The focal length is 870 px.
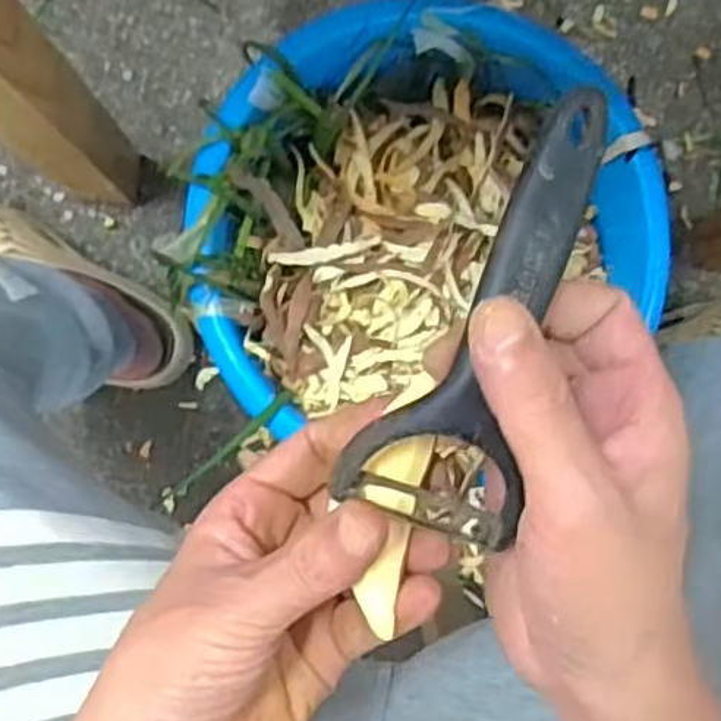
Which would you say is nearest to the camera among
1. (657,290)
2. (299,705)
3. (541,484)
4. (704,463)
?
(541,484)

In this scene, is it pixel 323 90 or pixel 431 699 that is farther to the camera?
pixel 323 90

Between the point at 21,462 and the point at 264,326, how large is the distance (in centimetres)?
24.5

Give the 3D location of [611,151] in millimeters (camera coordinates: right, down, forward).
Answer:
(187, -155, 638)

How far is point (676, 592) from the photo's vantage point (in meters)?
0.251

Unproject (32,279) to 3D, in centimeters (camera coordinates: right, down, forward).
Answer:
(-25.4, -6.3, 70.8)

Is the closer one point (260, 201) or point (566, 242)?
point (566, 242)

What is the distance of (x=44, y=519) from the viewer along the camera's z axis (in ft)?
1.372

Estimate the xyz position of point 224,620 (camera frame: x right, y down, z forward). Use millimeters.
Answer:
(-43, 83, 277)

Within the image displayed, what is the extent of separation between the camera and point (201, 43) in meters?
0.944

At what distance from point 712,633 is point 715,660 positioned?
0.013 metres

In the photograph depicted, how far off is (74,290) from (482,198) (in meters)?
0.342

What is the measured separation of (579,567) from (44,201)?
824mm

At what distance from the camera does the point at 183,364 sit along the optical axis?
893mm

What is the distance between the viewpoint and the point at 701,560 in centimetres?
42.7

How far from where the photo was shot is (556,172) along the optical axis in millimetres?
252

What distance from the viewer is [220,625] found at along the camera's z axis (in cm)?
27.7

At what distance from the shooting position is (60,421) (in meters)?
0.907

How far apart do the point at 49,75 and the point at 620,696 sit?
1.906 ft

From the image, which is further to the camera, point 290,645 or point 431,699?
point 431,699

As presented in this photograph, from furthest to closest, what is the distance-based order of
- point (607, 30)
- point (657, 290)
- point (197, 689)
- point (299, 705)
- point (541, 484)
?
1. point (607, 30)
2. point (657, 290)
3. point (299, 705)
4. point (197, 689)
5. point (541, 484)

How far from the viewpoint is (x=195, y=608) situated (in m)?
0.288

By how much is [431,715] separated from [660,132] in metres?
0.759
